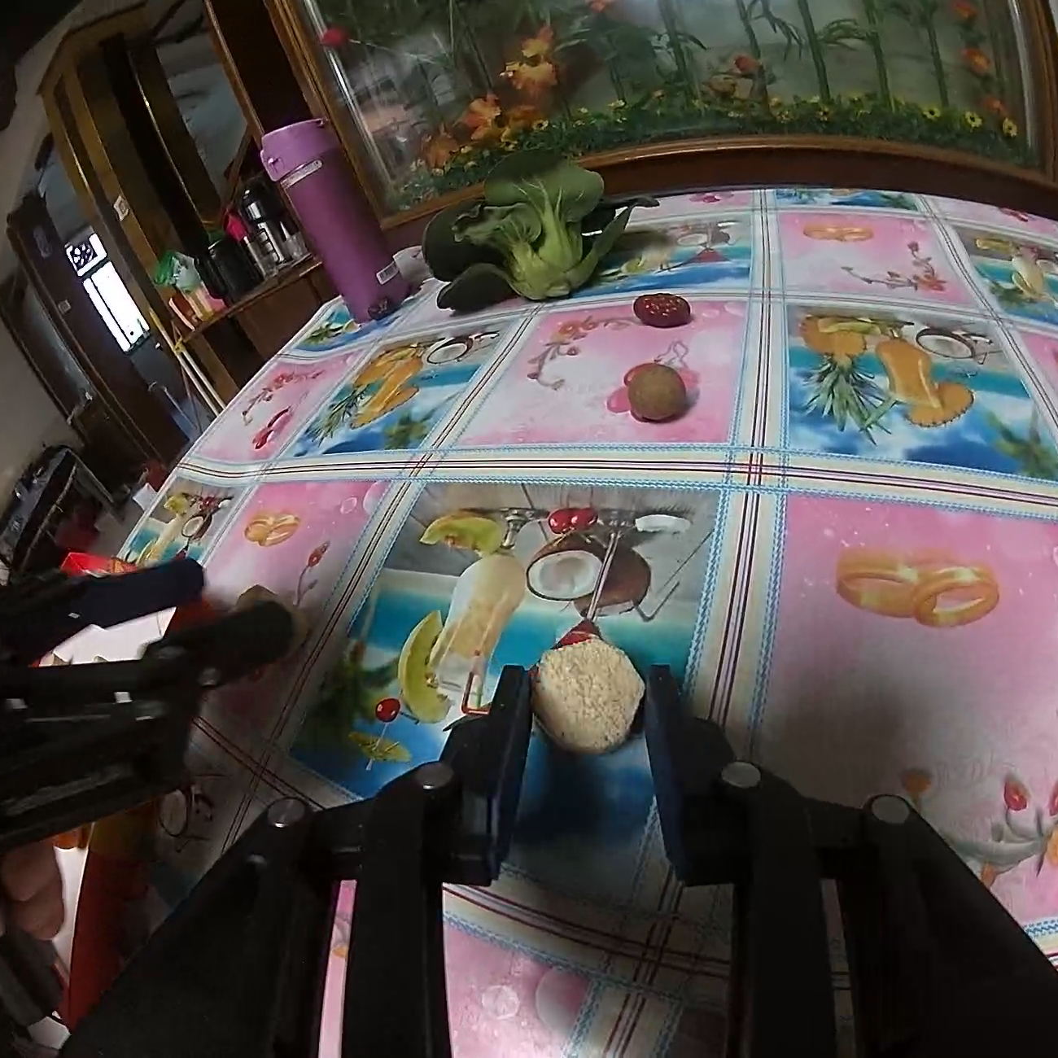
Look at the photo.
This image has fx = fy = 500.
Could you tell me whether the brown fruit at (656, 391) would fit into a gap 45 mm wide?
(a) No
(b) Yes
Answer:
b
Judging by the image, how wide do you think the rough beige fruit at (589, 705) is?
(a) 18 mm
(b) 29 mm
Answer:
b
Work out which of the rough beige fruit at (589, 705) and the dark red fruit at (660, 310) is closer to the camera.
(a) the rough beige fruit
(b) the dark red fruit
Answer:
a
